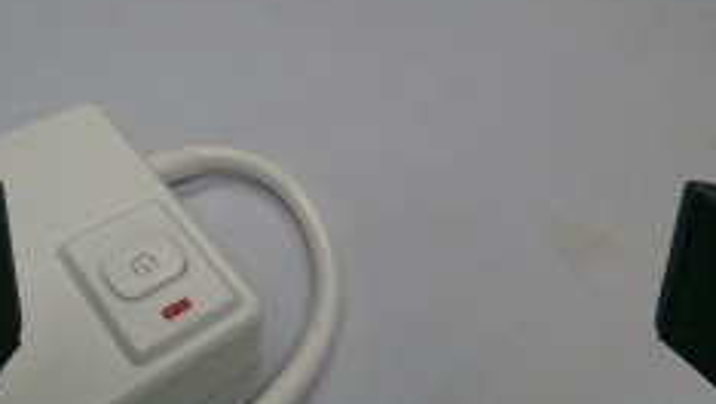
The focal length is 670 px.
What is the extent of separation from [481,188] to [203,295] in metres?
0.108

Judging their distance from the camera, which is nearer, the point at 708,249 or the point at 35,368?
the point at 708,249

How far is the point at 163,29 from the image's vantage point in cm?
24.7

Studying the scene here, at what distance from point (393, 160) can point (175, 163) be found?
0.235 feet

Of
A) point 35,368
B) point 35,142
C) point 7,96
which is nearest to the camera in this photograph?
point 35,368

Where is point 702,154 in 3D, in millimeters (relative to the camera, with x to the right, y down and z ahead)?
(124, -17, 253)

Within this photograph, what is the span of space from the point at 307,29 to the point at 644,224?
0.140m

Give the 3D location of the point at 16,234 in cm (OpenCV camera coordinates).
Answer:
(-8.2, 0.8, 15.2)

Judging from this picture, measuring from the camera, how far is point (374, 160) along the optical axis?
0.728 feet

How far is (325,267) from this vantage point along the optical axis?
18.5cm

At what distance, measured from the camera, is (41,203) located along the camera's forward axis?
6.26 inches

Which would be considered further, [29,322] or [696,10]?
[696,10]

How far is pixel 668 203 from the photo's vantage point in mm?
234

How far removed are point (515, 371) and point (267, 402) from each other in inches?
2.72

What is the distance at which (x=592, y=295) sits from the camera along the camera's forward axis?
203 mm

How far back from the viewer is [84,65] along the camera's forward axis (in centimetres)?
22.8

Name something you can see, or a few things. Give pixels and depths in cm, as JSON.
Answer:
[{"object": "switch", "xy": [142, 276], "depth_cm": 14.8}]

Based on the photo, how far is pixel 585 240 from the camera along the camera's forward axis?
216mm
